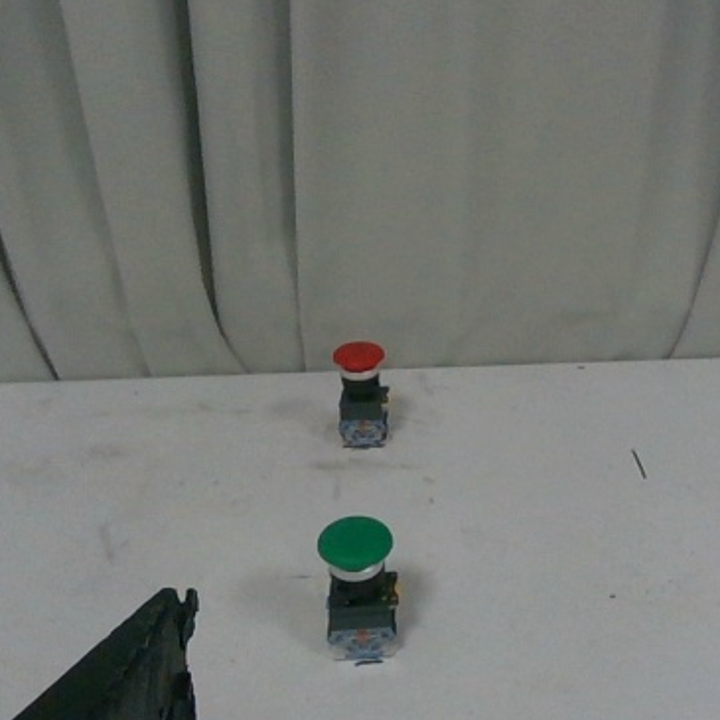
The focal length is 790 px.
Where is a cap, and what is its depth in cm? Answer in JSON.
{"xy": [358, 543], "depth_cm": 39.1}
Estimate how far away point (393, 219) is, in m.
0.622
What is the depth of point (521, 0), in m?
0.534
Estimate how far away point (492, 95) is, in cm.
56.9
